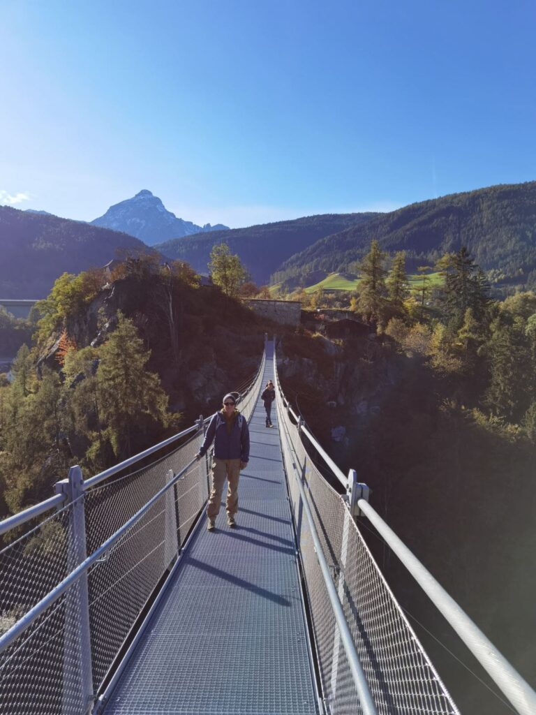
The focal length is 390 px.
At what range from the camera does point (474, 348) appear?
39500 mm

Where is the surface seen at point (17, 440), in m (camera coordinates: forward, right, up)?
(26.38, -16.79, -5.55)

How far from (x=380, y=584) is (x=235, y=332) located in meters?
34.9

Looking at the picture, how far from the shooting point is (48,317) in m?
44.4

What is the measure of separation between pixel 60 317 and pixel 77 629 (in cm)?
4257

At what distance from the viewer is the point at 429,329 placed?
152 ft

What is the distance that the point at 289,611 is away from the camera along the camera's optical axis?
3551 mm

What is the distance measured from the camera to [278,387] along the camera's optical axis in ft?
44.4

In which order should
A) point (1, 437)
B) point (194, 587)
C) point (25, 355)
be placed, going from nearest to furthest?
point (194, 587)
point (1, 437)
point (25, 355)

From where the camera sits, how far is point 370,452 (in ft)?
115

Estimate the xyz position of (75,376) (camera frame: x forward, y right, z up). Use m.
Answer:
(27.78, -13.64, -1.31)

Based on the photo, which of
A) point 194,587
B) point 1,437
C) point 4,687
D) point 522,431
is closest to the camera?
point 4,687

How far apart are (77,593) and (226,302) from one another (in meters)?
38.2

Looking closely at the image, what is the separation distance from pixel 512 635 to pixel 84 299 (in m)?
42.8

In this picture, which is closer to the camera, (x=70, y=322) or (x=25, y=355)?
(x=70, y=322)

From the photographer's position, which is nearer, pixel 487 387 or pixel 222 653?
pixel 222 653

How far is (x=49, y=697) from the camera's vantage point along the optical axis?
7.72 ft

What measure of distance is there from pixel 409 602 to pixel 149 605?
1155 inches

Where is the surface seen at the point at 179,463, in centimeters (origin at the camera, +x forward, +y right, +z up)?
(475, -108, -129)

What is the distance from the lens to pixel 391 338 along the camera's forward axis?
1553 inches

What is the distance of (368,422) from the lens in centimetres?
3641

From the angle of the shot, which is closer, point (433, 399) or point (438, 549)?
point (438, 549)

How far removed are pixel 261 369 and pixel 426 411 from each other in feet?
71.0
